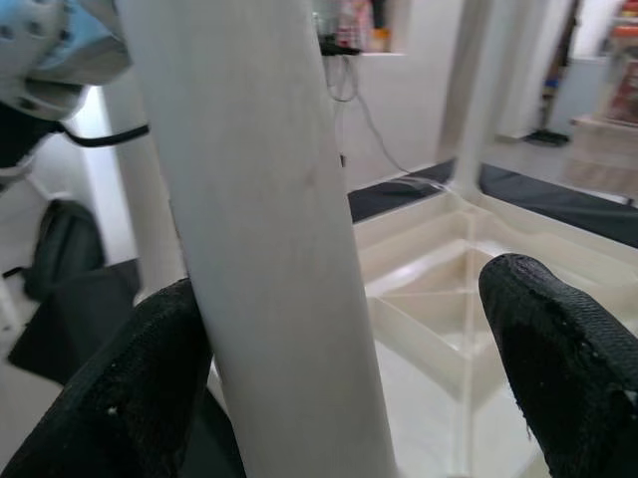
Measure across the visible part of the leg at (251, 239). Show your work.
Real span ≈ 3.4 cm
Endpoints: (183, 254), (350, 219)
Apparent span = √((350 - 183)² + (254 - 219)²) = 171 px
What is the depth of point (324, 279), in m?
0.079
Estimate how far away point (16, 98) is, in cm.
19.6
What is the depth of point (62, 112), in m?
0.206
